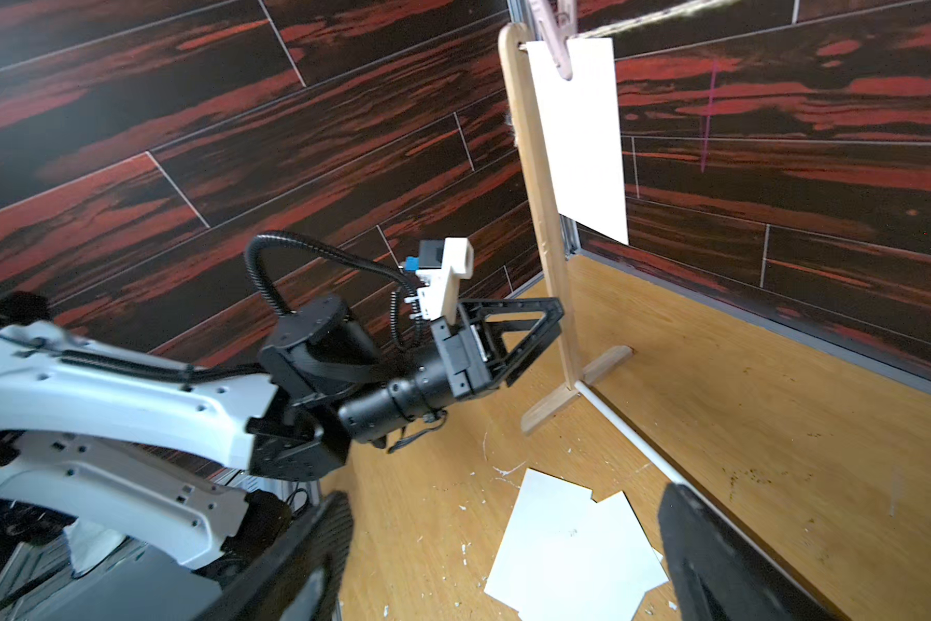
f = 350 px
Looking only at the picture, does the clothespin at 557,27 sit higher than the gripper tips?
yes

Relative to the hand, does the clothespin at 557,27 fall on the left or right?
right

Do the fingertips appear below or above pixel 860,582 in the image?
above

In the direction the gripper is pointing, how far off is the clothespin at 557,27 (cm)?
24.1

